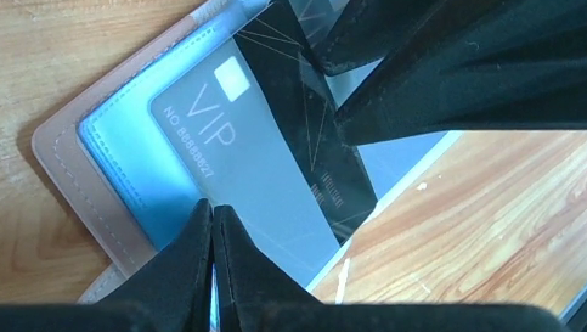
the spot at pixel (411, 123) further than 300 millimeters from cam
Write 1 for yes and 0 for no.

0

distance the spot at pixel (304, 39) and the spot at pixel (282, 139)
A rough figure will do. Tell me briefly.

Approximately 32 millimeters.

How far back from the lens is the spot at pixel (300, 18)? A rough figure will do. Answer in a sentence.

I'd estimate 163 millimeters.

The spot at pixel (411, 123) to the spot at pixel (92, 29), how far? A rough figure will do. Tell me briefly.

Estimated: 88 millimeters.

